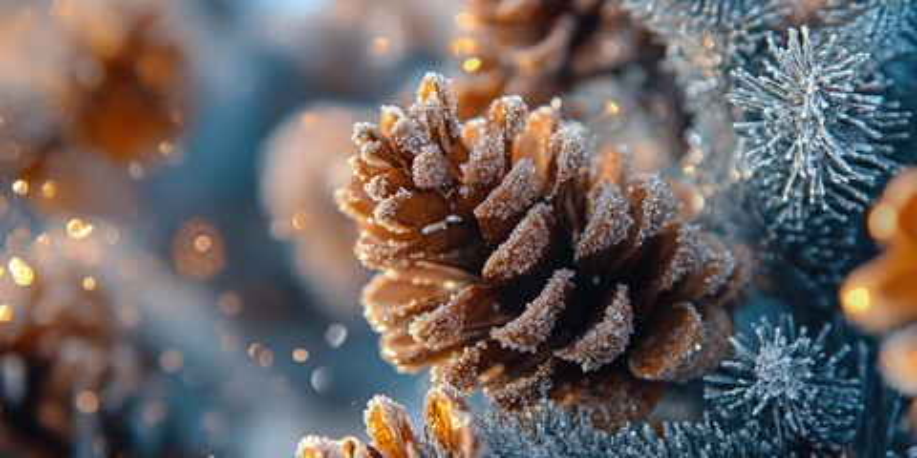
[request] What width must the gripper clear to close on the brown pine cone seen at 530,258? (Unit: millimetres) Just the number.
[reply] 41
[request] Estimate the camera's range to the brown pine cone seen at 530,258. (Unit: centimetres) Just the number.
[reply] 22.8
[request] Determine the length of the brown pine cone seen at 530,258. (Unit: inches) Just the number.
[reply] 2.4
